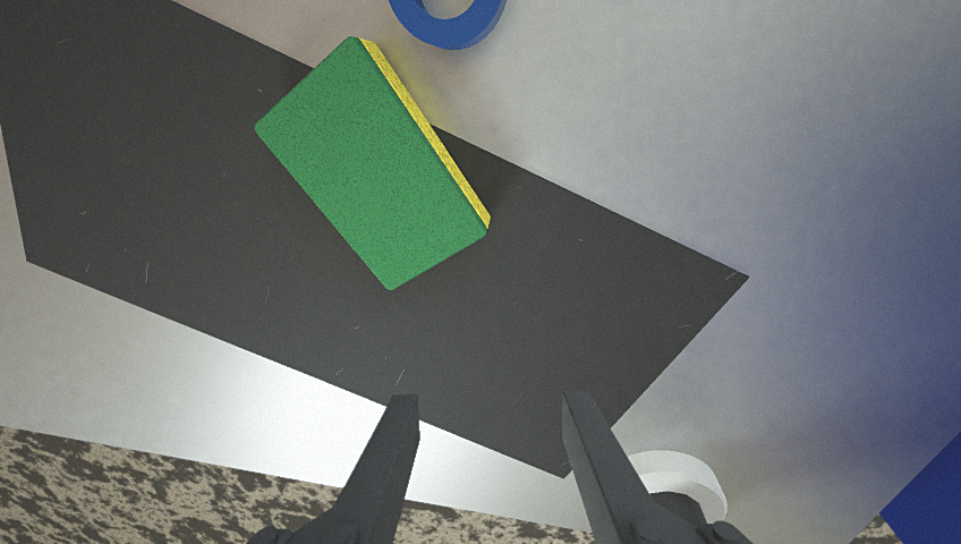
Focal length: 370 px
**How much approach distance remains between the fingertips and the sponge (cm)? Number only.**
7.3

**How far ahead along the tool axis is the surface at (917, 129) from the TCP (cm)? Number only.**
6.8

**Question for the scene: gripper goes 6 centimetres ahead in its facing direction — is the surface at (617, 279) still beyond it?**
Yes.

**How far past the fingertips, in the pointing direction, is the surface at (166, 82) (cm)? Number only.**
10.1

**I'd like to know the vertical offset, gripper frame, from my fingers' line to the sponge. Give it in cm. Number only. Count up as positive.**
+9.3

